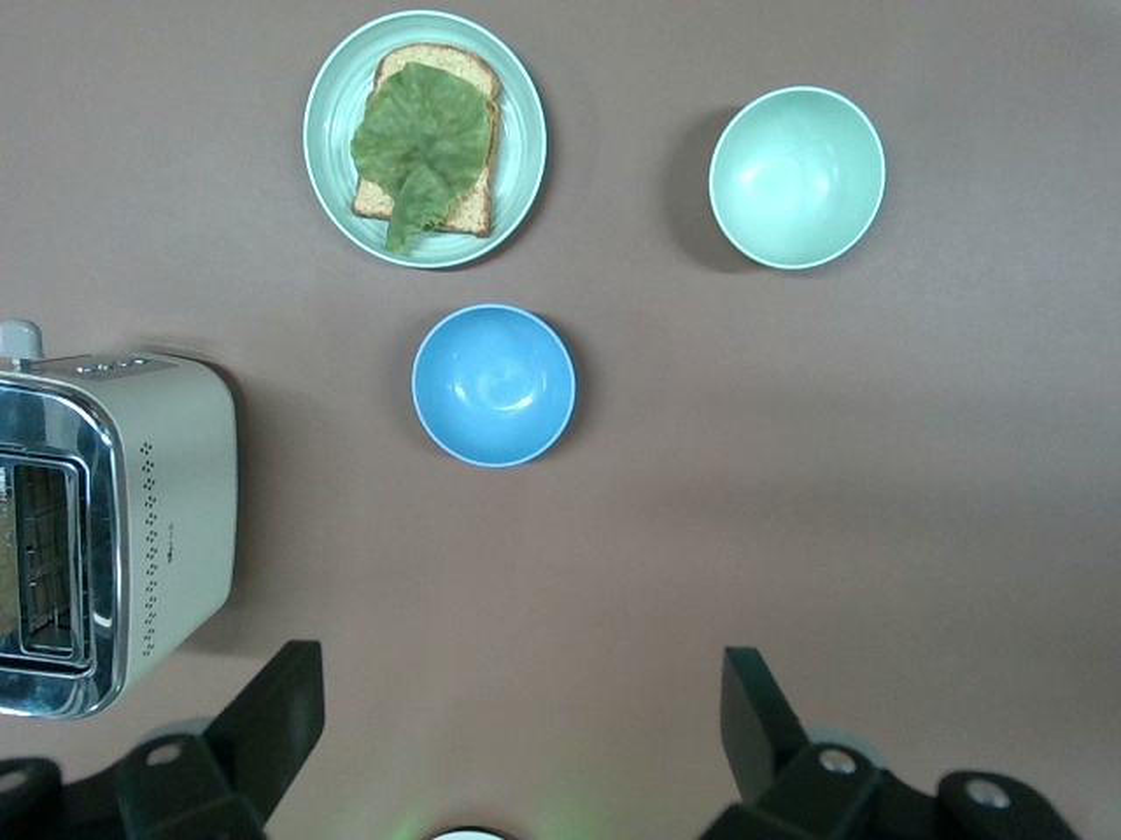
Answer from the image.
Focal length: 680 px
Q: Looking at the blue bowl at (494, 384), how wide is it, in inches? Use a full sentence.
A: The width across the blue bowl at (494, 384) works out to 5.4 in.
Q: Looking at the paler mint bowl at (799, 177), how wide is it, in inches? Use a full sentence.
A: The width across the paler mint bowl at (799, 177) works out to 5.3 in.
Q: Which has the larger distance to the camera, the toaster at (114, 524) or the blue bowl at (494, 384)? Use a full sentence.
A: Out of the toaster at (114, 524) and the blue bowl at (494, 384), the one further from the camera is the blue bowl.
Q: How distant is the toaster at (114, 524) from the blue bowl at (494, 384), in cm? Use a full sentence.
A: The distance from the blue bowl at (494, 384) to the toaster at (114, 524) is 30.1 cm.
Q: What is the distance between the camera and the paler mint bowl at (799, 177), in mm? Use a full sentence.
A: From where the picture was taken, the paler mint bowl at (799, 177) is about 561 mm away.
